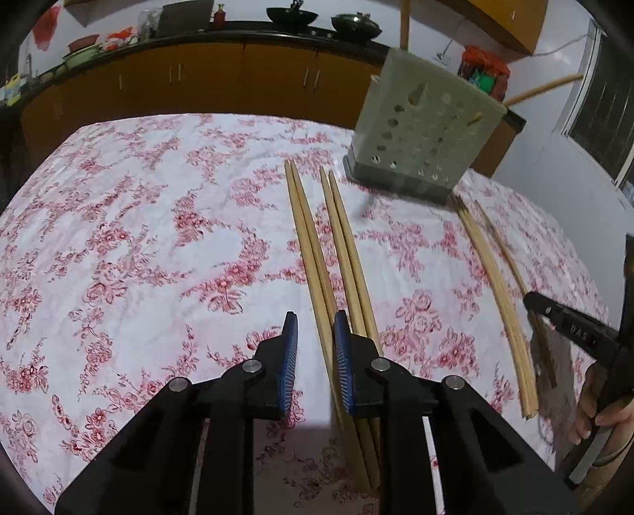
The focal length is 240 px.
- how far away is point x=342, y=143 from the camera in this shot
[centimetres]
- 29.2 centimetres
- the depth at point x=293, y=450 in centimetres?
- 8.8 centimetres
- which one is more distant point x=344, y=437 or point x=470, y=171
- point x=470, y=171
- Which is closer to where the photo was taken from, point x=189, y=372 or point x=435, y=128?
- point x=189, y=372
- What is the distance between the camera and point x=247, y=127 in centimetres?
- 27.1 centimetres
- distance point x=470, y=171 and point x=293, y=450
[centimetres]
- 49.4 centimetres
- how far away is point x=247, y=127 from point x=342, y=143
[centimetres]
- 12.3 centimetres
